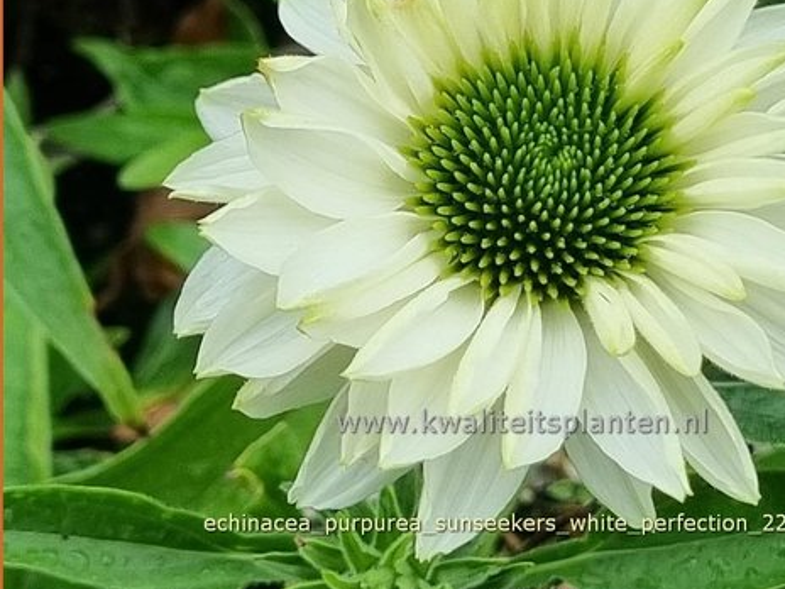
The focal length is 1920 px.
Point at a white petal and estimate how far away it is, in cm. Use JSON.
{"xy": [325, 166], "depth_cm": 21.1}
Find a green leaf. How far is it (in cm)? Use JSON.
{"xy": [205, 457], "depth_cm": 27.5}
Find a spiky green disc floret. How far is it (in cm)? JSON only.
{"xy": [543, 176], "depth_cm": 22.8}
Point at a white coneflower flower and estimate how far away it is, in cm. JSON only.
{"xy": [533, 198], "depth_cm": 22.8}
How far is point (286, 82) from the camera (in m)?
0.208
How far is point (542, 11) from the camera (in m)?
0.226
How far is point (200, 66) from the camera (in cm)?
32.4
